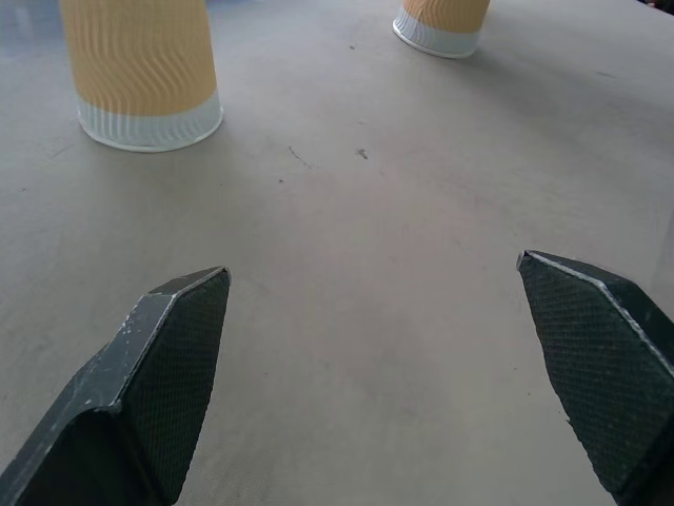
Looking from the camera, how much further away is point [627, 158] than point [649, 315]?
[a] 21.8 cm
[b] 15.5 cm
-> [a]
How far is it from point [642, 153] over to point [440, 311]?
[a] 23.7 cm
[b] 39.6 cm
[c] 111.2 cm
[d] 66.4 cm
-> [a]
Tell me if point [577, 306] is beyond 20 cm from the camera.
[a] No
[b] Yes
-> [a]
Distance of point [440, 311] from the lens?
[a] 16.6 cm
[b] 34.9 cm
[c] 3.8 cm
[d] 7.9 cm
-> [a]
